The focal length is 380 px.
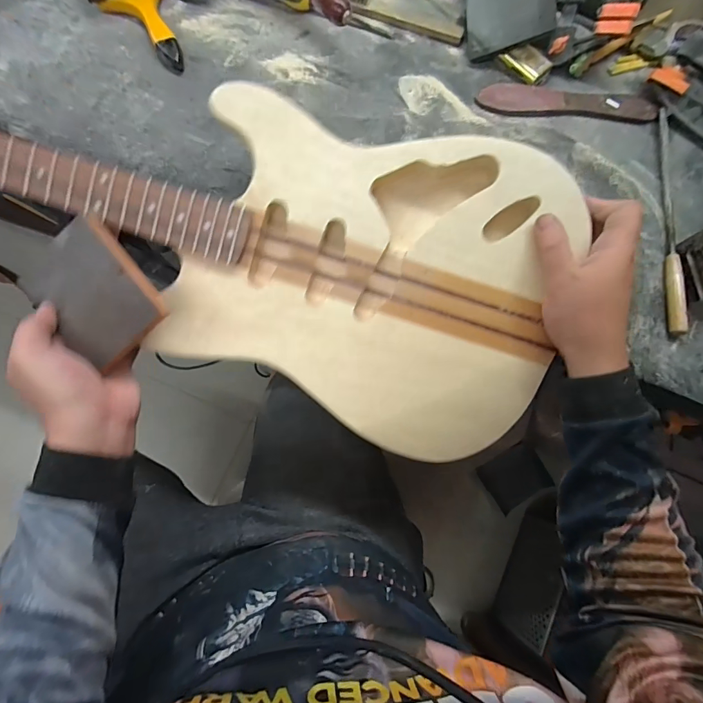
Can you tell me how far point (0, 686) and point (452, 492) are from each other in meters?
1.176

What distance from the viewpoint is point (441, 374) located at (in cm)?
38.5

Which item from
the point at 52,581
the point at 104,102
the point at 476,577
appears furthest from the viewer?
the point at 476,577

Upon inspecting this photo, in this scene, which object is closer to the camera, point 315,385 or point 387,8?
point 315,385

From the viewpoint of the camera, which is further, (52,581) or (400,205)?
(400,205)

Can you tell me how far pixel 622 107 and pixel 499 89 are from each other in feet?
0.504

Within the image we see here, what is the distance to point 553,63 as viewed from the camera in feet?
1.599

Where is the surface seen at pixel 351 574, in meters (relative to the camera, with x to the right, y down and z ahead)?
(0.000, 0.221, 0.378)

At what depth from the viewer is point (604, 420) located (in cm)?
33.0

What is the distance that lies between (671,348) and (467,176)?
0.291 m

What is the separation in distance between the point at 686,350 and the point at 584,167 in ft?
0.792

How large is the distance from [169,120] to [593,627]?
0.689 meters

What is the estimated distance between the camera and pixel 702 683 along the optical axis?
0.256 meters

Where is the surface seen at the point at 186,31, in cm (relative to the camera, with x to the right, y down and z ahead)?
(-21.4, -41.4, 49.4)

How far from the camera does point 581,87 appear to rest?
0.489 m

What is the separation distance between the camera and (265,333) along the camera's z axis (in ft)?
1.283

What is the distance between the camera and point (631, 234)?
0.332m

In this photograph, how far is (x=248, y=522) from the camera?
51.1 centimetres

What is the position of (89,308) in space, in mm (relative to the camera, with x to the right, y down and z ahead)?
(-245, -40, 356)

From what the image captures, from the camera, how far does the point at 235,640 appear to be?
315 mm

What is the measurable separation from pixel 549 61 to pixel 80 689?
2.634 feet

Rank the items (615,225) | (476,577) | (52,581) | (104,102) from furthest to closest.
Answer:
(476,577)
(104,102)
(615,225)
(52,581)

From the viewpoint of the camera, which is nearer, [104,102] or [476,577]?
[104,102]
